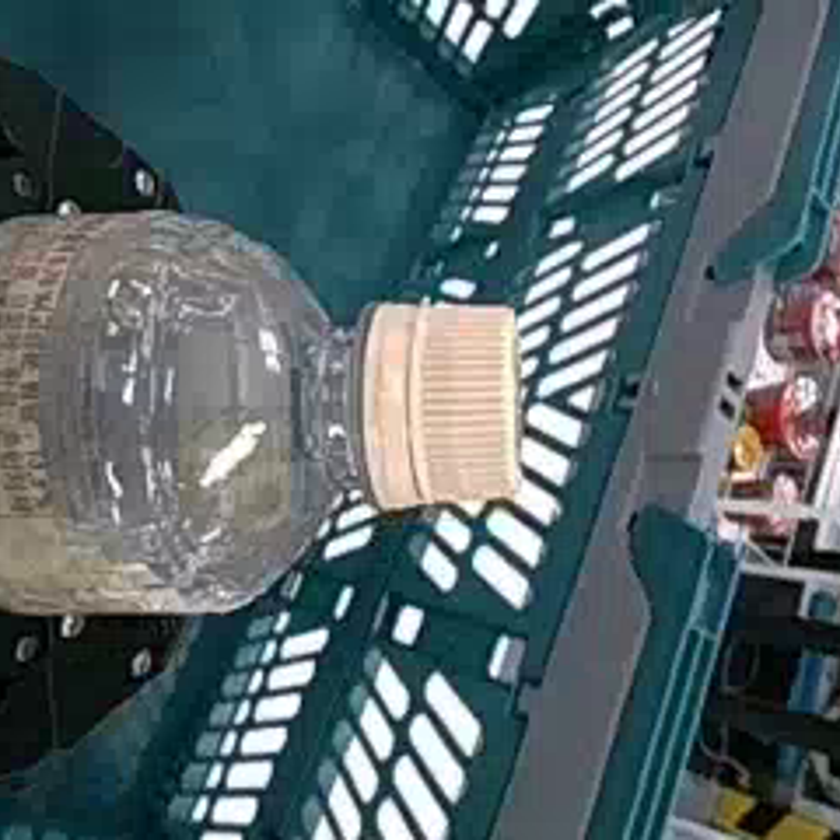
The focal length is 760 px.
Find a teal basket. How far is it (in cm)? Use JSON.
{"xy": [449, 691], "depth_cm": 23.6}
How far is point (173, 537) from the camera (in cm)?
12.6
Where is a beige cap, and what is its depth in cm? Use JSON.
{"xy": [439, 407], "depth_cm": 12.7}
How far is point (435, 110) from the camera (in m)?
0.43
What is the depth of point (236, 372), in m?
0.12
